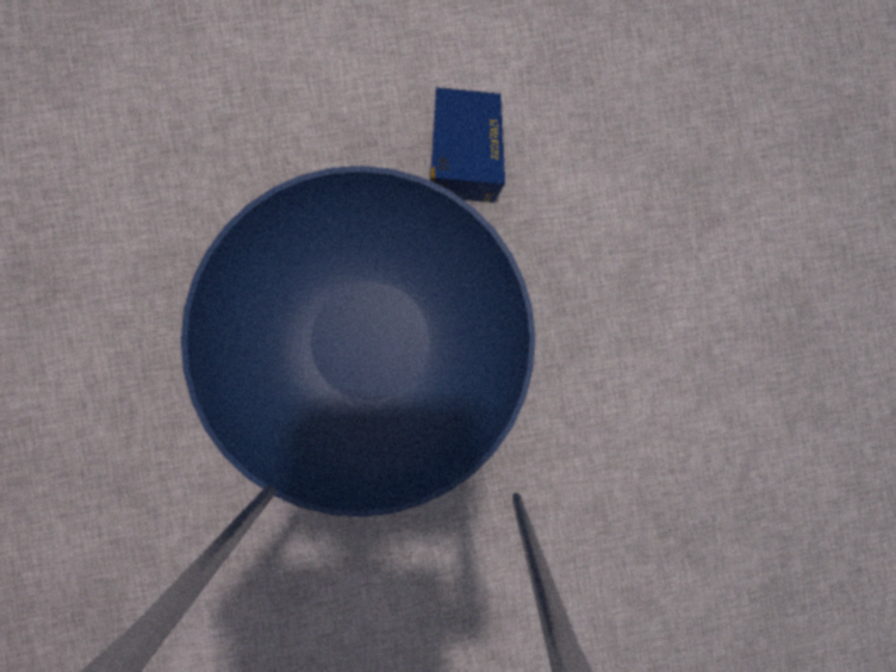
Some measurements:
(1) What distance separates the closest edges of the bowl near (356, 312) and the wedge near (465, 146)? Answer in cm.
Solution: 1.1
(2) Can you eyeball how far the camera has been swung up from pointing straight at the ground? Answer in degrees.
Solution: 4
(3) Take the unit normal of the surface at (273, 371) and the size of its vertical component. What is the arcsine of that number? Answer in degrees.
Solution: 57
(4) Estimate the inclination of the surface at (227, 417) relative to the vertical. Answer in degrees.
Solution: 22
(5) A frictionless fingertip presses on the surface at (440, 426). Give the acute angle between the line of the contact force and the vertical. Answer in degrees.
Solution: 41
